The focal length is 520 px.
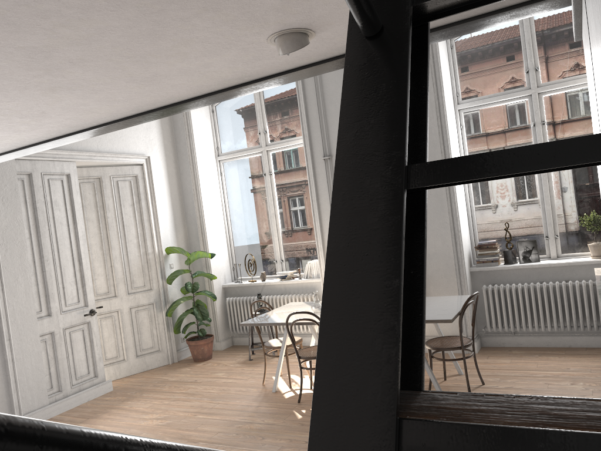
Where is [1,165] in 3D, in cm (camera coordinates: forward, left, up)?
(545, 313, 68)

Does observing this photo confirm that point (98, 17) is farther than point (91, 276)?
No

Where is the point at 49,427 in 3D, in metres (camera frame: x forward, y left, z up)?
(0.20, 0.10, -0.08)

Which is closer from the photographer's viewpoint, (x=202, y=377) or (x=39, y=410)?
(x=39, y=410)

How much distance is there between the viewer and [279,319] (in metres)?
5.42

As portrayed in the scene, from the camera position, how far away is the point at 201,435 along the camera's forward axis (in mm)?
4601

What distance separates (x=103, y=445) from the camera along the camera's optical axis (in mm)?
218

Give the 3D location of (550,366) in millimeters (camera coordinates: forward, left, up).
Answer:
(5207, -2505, -1367)

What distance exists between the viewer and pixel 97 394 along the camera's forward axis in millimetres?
6160

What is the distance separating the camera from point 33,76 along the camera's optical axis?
1991 millimetres

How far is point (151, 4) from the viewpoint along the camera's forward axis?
151 cm

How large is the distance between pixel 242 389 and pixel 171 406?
2.53ft

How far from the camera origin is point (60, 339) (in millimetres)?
5862

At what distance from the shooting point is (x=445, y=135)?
19.5 ft

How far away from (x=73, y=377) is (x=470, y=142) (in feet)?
17.8

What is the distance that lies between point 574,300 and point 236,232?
470 cm

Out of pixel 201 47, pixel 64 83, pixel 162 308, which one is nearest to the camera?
pixel 201 47

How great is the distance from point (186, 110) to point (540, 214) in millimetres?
4680

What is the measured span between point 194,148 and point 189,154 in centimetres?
11

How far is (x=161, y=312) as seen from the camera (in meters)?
7.26

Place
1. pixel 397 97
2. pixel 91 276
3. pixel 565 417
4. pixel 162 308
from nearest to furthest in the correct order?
1. pixel 565 417
2. pixel 397 97
3. pixel 91 276
4. pixel 162 308

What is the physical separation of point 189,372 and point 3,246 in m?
2.69

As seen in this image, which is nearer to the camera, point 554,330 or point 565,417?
point 565,417
